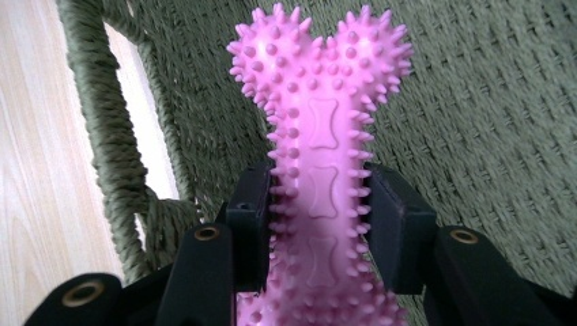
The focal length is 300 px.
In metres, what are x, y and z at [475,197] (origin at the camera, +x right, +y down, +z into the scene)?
(0.114, 0.021, 0.179)

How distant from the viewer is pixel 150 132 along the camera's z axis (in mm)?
221

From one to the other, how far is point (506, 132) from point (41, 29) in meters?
0.359

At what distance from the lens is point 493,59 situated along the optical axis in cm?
18.4

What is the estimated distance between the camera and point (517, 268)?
0.565 ft

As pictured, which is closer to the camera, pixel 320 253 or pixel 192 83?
pixel 320 253

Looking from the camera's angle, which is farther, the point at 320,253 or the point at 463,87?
the point at 463,87

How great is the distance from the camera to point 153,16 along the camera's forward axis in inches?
6.68

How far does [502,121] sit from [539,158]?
3.0 centimetres

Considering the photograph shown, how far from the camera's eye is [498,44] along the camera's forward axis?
0.185 metres

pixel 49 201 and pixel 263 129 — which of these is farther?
pixel 49 201

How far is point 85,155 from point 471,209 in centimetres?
27.7

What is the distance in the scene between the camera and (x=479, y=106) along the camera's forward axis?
0.601 ft

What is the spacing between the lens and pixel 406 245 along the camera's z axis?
0.069 meters

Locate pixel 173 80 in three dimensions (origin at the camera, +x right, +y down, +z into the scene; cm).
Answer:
(-6.4, -4.6, 16.5)

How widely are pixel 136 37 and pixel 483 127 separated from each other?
20.1cm

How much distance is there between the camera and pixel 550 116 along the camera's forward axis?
0.178m
